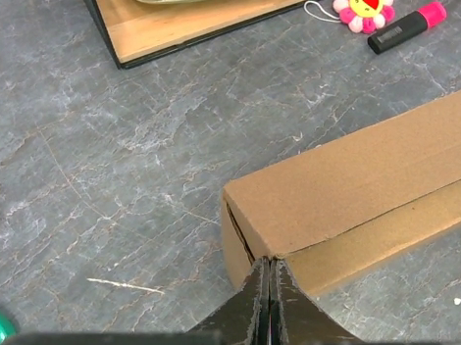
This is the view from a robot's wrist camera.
to reach the pink marker do the jaws go right?

yes

Am I closer to the flower charm seen at (362, 4) or to the box seen at (333, 210)? Tell me briefly.

Should be the box.

Quick one: depth of the pink marker? Roughly is fine. Tell me briefly.

Maybe 45 centimetres.

